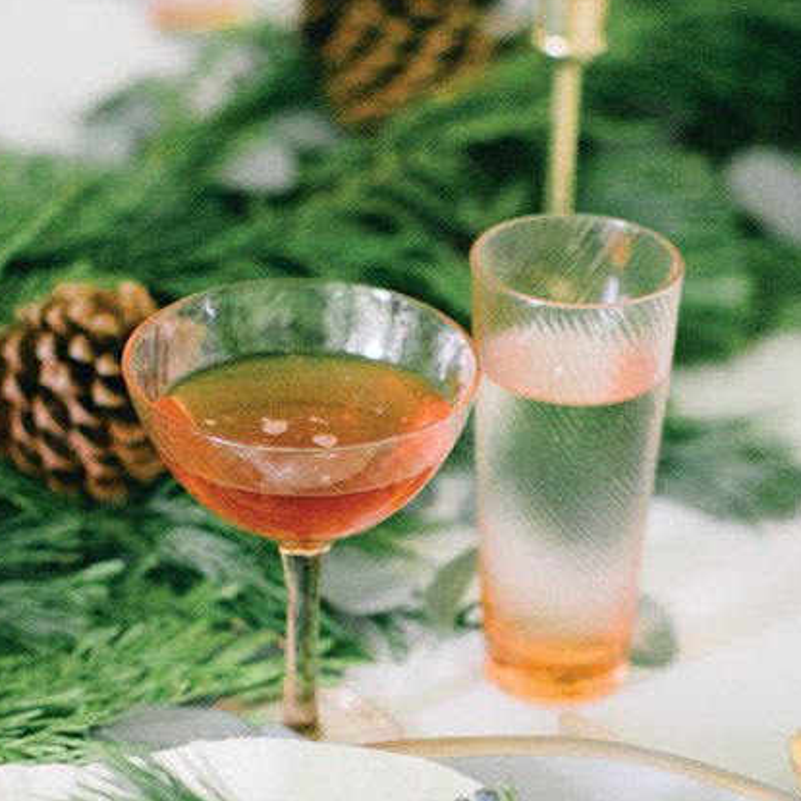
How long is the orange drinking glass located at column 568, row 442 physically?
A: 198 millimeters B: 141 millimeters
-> B
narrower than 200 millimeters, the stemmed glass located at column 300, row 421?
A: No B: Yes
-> B
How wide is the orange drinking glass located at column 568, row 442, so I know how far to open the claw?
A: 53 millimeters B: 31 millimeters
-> A
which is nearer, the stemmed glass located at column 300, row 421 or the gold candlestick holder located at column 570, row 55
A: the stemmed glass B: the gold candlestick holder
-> A
